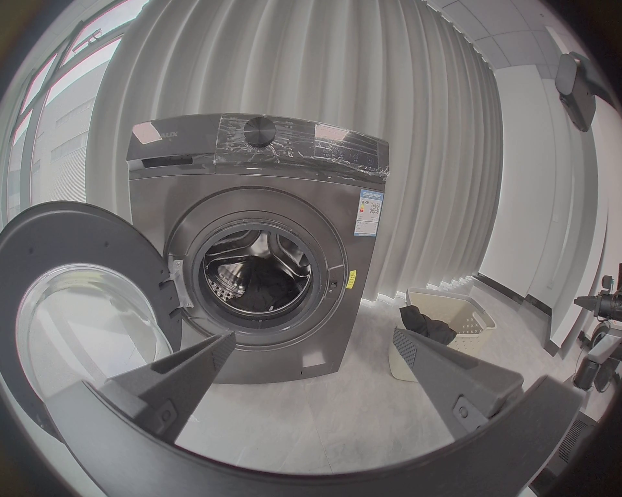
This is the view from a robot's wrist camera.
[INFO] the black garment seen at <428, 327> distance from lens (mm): 437
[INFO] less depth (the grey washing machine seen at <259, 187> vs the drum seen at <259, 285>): grey washing machine
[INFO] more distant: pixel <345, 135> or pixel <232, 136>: pixel <345, 135>
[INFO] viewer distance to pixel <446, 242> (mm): 1212
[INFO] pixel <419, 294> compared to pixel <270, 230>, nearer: pixel <270, 230>
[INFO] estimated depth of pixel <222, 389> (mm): 468
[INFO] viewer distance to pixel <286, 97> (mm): 603
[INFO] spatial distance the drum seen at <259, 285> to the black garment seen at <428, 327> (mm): 613
